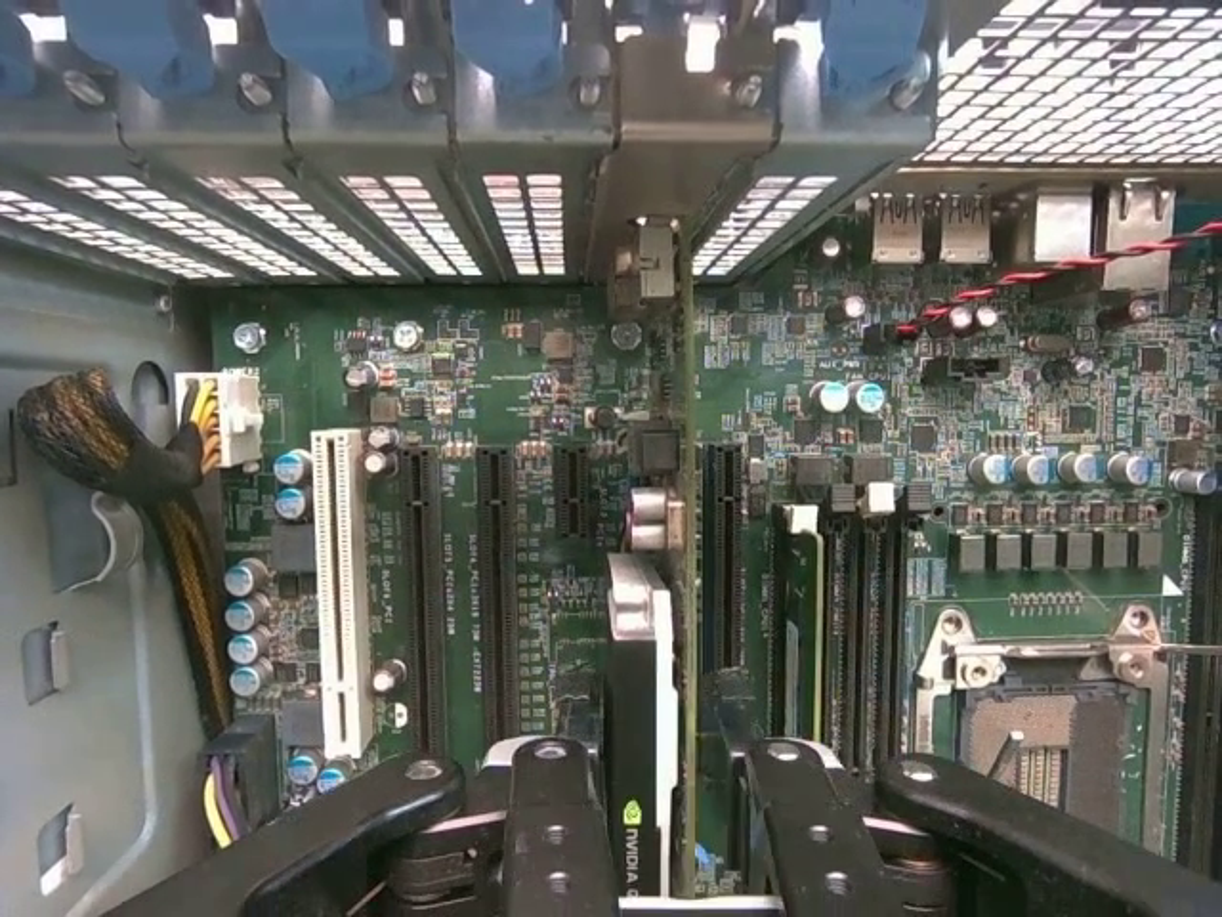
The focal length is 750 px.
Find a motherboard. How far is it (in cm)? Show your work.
Pixel: (944, 535)
Endpoints: (232, 601), (1197, 521)
Apparent size = sqrt((1197 - 232)**2 + (601 - 521)**2) = 968 px
Real size ~ 27.4 cm
Distance from the camera = focal length * real size / apparent size = 750 * 27.4 / 968 = 21.2 cm
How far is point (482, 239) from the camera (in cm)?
14.8
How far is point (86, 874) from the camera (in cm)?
15.8
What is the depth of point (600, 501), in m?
0.208
